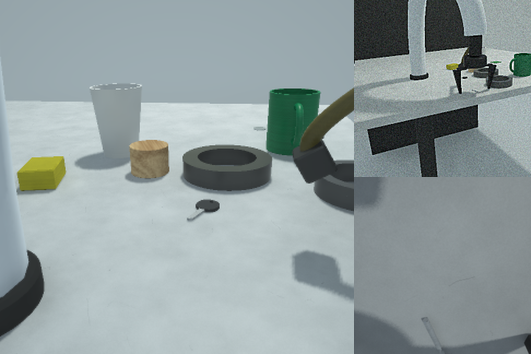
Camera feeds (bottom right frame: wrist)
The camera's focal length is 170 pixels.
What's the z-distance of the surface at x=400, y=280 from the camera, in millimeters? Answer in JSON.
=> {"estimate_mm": 78}
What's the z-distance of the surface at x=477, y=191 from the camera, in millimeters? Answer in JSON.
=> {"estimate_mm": 58}
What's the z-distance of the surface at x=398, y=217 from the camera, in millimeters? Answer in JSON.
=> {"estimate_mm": 62}
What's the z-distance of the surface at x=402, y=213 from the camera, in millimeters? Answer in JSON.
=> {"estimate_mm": 61}
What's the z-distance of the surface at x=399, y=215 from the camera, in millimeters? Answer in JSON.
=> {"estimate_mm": 61}
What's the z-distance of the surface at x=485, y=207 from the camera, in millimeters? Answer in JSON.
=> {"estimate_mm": 61}
